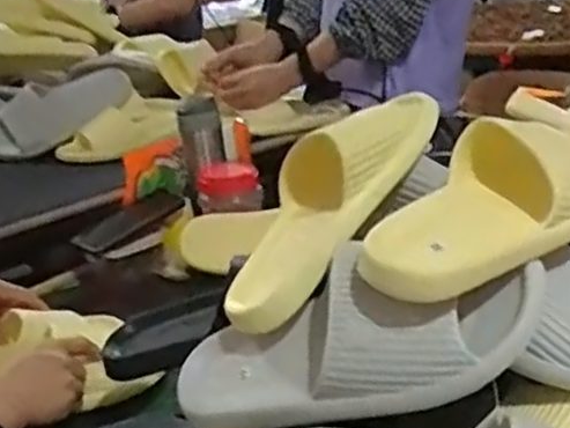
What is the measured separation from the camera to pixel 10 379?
2.552ft

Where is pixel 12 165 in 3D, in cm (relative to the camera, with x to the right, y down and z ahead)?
(-41.8, -7.1, 132.4)

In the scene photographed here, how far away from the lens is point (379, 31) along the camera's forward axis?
129.9 cm

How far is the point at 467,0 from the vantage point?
1353mm

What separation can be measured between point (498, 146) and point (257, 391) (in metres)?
0.251

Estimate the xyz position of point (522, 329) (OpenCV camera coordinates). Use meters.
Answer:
(0.154, 0.074, 0.507)

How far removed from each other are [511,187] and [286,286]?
179 mm

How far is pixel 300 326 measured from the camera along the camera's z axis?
61.1 cm

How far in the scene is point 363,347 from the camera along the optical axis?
0.527 meters

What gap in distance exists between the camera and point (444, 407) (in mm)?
517

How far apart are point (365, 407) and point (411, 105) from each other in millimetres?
256

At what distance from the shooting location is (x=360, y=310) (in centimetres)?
53.1

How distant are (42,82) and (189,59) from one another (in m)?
0.256

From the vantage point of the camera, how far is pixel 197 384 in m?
0.621

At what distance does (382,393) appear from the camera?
52.4 centimetres

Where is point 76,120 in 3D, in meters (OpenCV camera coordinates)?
(-0.345, -0.154, 1.432)

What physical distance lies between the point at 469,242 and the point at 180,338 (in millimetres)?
334
